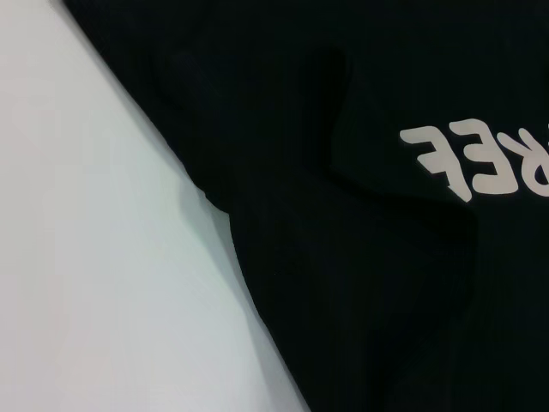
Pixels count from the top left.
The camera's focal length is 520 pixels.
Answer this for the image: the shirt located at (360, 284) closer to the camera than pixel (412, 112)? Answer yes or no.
yes

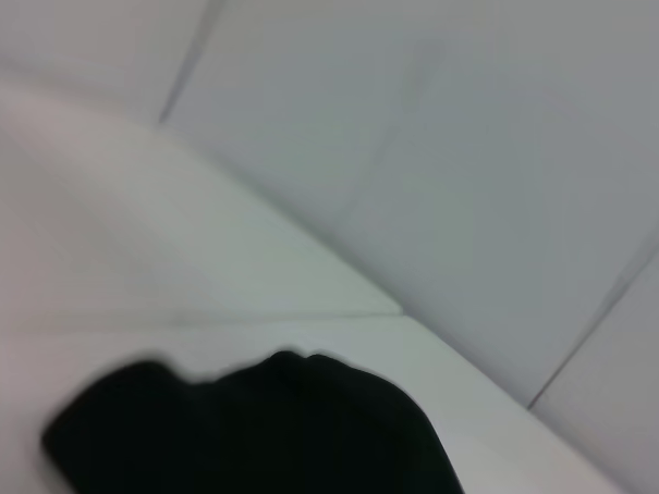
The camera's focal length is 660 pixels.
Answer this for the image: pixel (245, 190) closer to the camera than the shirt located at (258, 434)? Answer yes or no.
no

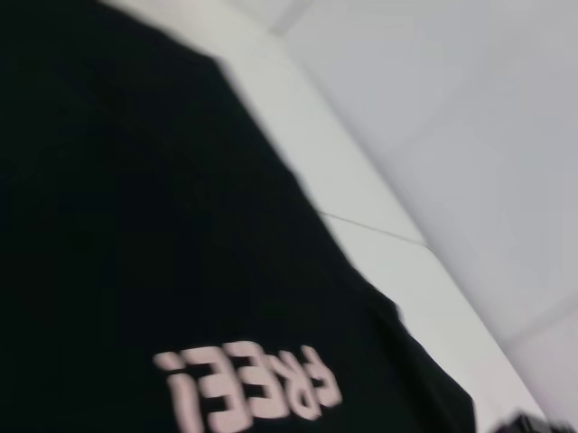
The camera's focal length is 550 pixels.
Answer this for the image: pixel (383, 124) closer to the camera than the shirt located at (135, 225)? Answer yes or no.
no

